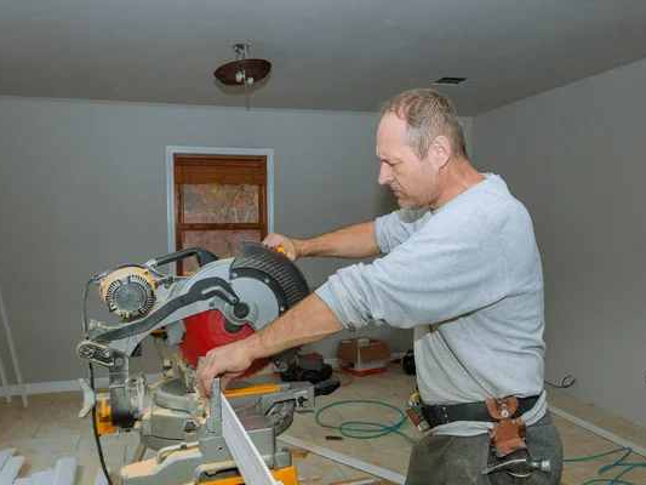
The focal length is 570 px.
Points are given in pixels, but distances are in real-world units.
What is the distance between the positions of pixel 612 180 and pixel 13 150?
4688 millimetres

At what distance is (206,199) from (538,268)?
4.18 meters

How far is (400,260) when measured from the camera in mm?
1155

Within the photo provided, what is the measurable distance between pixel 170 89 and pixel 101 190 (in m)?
1.15

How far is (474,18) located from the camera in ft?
9.66

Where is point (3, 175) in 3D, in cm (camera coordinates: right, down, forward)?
(-263, -55, 474)

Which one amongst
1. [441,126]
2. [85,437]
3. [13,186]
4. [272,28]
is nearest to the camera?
[441,126]

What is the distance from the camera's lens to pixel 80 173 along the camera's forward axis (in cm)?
489

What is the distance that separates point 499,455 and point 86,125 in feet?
14.9

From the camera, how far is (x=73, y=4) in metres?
2.71

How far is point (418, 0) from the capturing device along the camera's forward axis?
2691 mm

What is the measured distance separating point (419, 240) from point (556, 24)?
7.98 feet

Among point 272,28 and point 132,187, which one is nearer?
point 272,28

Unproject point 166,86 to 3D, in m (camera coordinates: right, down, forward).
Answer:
(-1.19, -1.19, 4.37)

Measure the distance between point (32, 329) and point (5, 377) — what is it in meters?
0.43

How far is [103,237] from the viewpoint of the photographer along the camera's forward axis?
4.97 metres

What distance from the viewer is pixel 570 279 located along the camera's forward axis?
452 centimetres

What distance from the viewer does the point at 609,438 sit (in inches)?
141

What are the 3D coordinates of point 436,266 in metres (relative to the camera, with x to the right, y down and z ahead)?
(0.23, 0.05, 1.14)

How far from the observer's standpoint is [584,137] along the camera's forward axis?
4.29 m

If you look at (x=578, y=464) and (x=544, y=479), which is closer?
(x=544, y=479)

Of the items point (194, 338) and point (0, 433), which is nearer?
point (194, 338)

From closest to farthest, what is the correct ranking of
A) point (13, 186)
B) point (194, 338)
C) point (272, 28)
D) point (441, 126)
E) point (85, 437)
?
1. point (441, 126)
2. point (194, 338)
3. point (272, 28)
4. point (85, 437)
5. point (13, 186)
